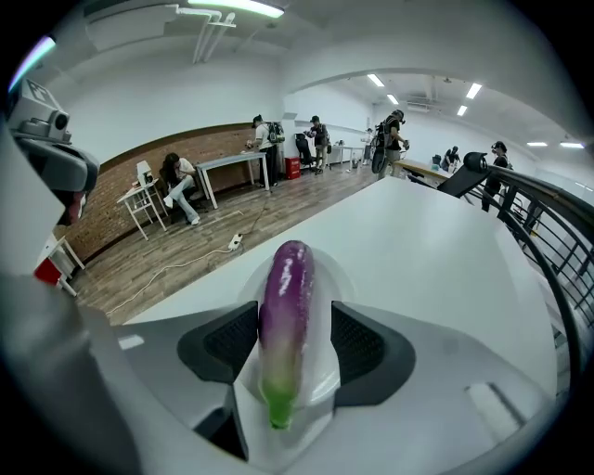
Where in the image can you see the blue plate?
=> no blue plate in view
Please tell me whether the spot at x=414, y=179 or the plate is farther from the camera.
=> spot at x=414, y=179
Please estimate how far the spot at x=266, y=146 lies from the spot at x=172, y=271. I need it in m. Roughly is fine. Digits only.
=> 2.5
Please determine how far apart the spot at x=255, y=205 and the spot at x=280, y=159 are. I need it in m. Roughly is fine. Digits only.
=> 1.8
